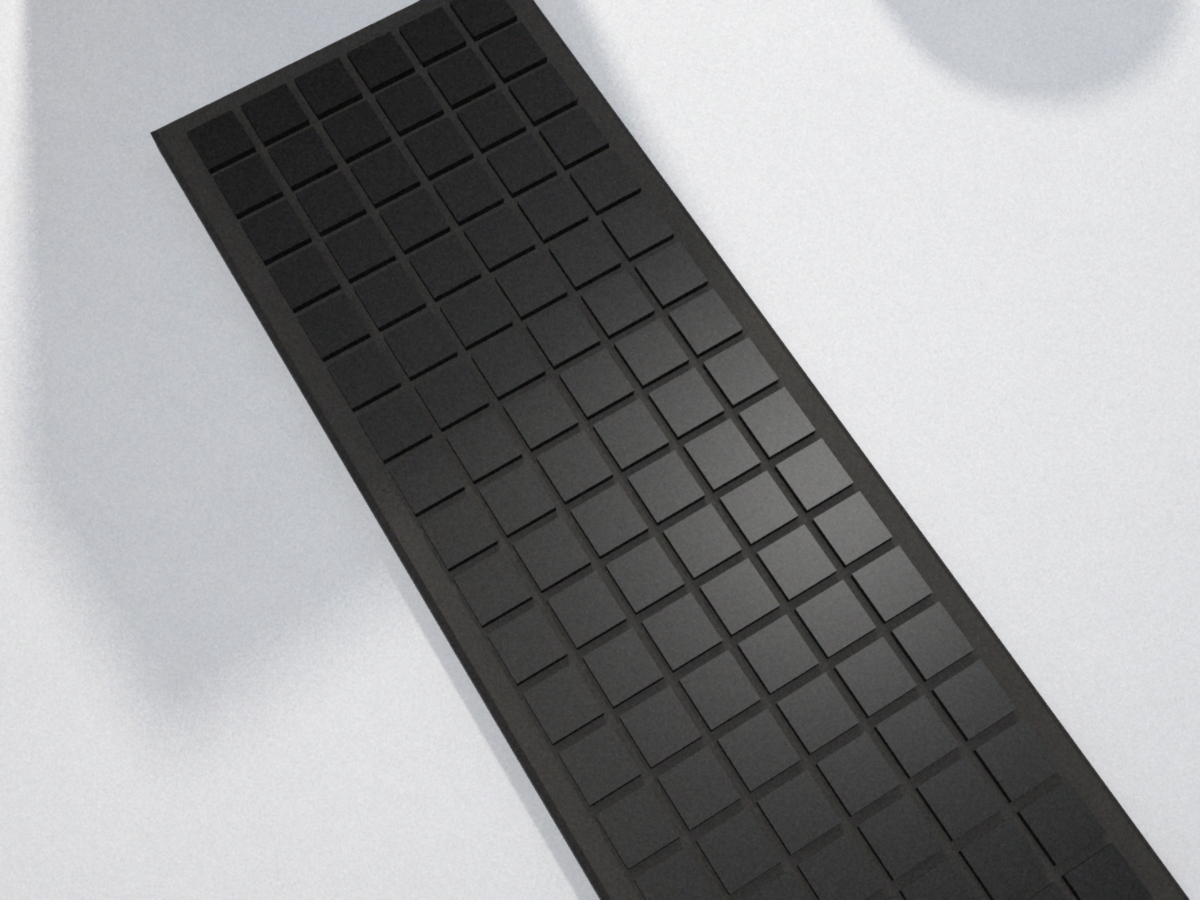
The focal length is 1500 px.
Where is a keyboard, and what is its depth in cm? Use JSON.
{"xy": [631, 490], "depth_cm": 42.9}
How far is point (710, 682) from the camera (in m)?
0.405
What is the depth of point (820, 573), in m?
0.417
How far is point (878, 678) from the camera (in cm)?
40.5
